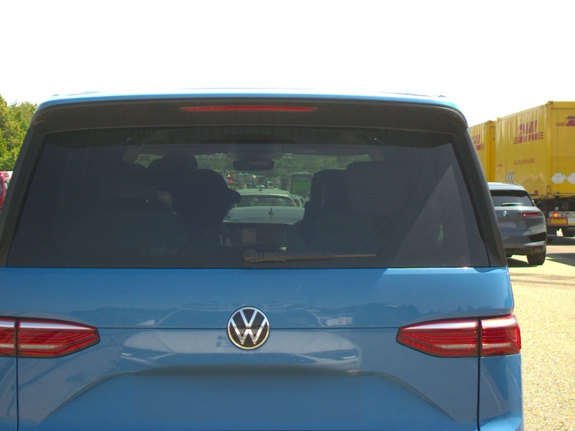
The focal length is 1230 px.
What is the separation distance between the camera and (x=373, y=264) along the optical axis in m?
3.84

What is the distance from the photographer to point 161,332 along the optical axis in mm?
3778

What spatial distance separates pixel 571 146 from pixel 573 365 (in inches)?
981

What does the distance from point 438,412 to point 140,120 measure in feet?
4.22

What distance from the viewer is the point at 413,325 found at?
3.79 meters

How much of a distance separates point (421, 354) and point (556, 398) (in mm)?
5540

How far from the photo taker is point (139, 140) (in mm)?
3931

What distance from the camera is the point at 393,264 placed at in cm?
382

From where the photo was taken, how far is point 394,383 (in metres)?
3.79

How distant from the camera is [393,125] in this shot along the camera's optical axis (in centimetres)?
388

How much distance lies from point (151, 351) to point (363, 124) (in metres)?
0.96

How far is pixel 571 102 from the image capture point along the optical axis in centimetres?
3480

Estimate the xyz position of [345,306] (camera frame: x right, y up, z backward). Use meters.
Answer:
(0.18, -0.28, -3.81)

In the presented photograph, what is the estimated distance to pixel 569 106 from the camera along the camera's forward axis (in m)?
34.8

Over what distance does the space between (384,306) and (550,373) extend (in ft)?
22.5

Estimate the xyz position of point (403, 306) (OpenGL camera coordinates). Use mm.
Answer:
(359, -280, -3807)

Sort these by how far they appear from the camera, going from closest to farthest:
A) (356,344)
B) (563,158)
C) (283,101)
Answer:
(356,344) < (283,101) < (563,158)

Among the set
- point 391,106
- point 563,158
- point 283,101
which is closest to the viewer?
point 283,101

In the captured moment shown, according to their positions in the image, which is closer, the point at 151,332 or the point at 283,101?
the point at 151,332

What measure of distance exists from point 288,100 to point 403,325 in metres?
1.01

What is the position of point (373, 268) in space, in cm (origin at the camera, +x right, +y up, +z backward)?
(27, -16, -383)

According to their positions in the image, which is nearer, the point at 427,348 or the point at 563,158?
the point at 427,348

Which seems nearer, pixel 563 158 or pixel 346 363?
pixel 346 363
